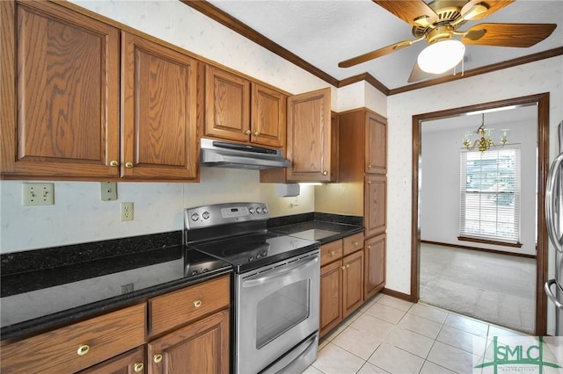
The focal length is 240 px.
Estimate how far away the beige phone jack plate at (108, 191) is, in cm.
139.4
